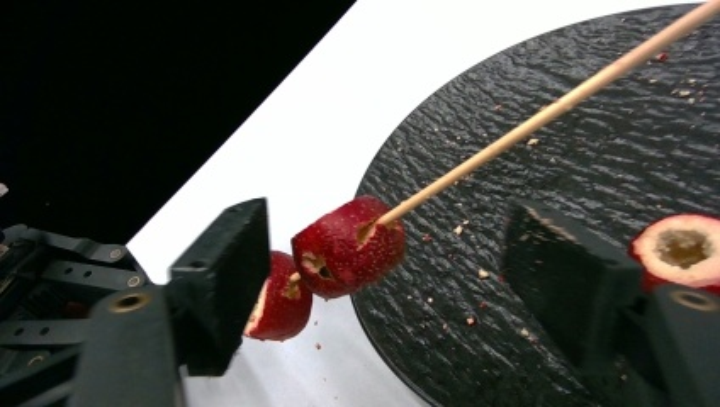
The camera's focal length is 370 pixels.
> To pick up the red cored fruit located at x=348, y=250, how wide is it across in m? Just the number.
0.032
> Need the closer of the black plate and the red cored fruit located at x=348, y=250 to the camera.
red cored fruit
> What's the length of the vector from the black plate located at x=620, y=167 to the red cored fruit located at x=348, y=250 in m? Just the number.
0.125
